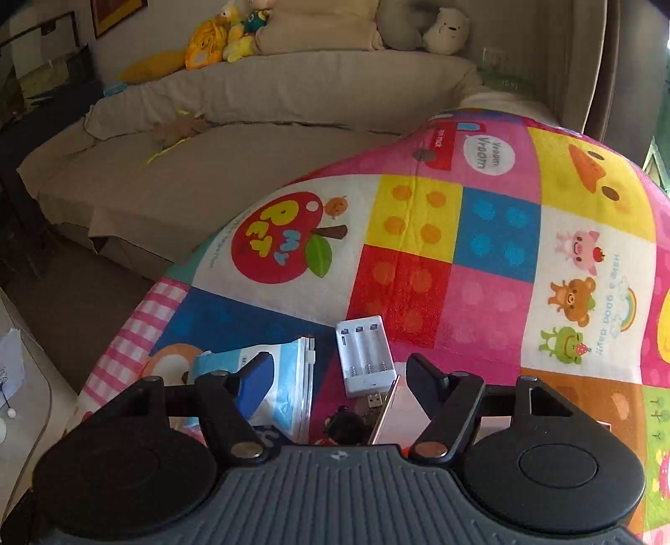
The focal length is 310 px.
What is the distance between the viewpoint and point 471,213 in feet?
1.08

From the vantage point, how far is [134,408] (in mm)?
71

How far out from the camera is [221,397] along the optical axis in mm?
78

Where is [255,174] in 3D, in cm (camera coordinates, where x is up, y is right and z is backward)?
(29.4, -22.3, -78.2)

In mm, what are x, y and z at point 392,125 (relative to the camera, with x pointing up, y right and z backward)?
(511, 172, -909)

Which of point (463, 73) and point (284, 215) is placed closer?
point (284, 215)

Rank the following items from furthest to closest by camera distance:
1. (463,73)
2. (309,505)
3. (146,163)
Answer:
(146,163) → (463,73) → (309,505)

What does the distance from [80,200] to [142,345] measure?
3.487 feet

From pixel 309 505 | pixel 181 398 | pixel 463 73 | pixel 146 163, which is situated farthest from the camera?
pixel 146 163

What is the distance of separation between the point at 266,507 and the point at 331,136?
40.12 inches

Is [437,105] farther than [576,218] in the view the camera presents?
Yes

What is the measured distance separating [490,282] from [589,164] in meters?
0.26

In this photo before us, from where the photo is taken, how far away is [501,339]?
307 millimetres

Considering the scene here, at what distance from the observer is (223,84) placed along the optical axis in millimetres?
1033

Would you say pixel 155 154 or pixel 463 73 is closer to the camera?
pixel 463 73

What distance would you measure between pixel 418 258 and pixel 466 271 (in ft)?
0.18

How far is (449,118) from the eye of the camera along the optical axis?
1.468 feet

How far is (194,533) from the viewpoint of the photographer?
0.105ft

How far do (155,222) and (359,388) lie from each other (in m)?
0.73

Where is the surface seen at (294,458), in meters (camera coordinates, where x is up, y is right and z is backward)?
(-0.034, -0.009, -0.054)

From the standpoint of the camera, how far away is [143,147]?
111.0 centimetres

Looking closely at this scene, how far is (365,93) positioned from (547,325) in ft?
2.93

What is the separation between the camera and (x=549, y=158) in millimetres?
327
